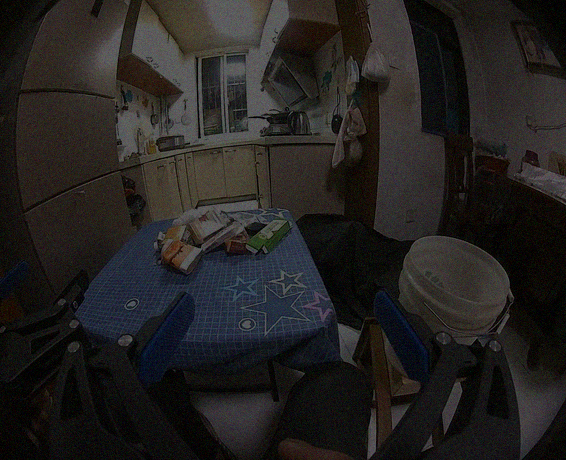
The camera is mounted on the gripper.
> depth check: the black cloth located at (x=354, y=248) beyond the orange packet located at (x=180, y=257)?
Yep.
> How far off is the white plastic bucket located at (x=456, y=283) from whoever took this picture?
41.5 centimetres.
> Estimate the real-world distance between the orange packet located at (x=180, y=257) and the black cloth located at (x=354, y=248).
80.9 centimetres.
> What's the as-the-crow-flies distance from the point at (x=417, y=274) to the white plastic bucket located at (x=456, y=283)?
23.9 centimetres.
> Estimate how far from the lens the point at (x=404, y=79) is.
89.5 centimetres.
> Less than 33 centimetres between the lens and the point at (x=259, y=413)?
Nope.
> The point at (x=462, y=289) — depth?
39.8 centimetres.
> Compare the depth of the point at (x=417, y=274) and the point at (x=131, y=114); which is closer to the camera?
The point at (x=417, y=274).
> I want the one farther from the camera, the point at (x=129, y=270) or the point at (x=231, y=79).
The point at (x=231, y=79).
